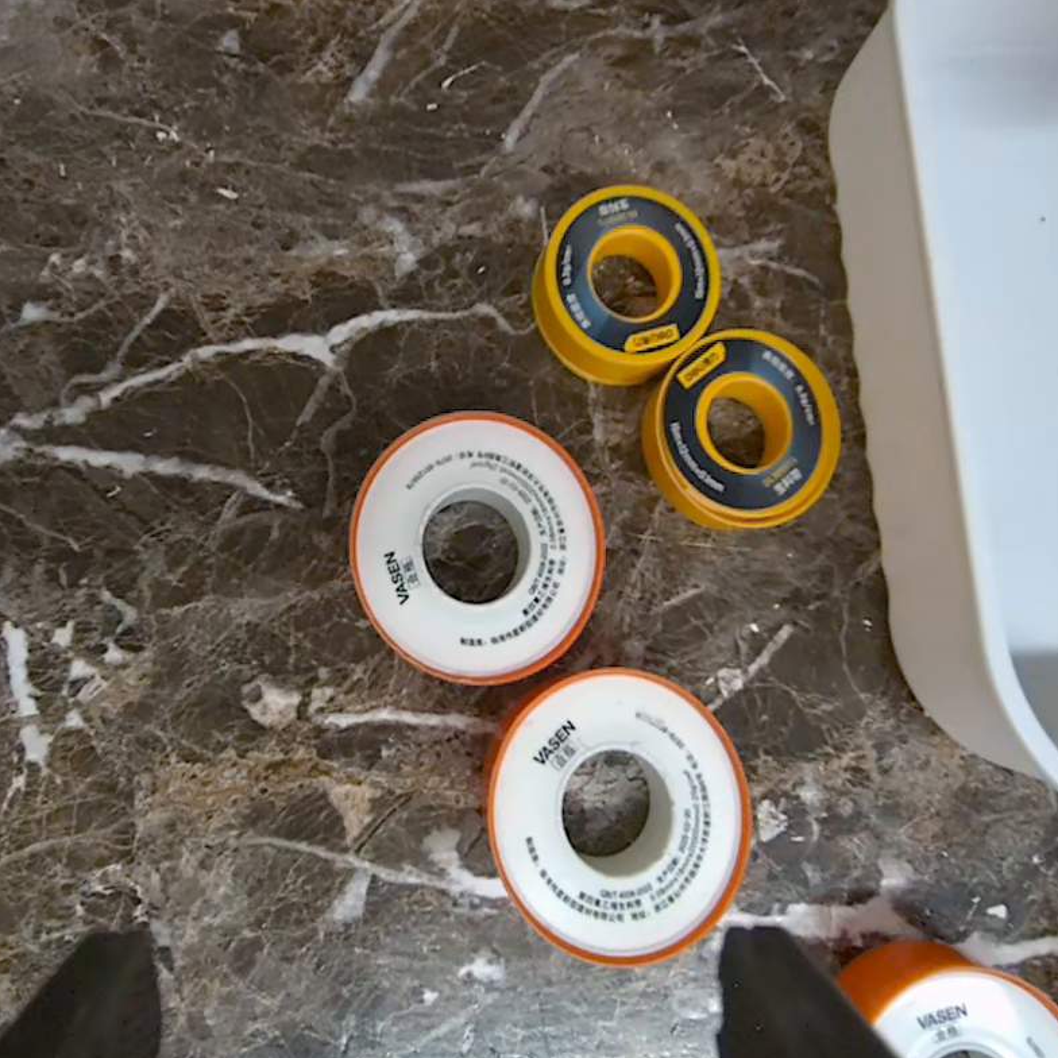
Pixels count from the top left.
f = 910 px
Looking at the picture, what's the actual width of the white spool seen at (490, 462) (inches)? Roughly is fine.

That'd be about 3 in.

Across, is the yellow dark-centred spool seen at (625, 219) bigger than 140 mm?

nope

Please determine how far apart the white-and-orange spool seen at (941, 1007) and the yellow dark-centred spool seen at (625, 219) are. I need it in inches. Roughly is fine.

~9 in

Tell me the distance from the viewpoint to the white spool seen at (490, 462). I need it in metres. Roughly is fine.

About 0.26 m from the camera.

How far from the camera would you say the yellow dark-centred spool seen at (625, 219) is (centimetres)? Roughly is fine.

Roughly 28 cm.

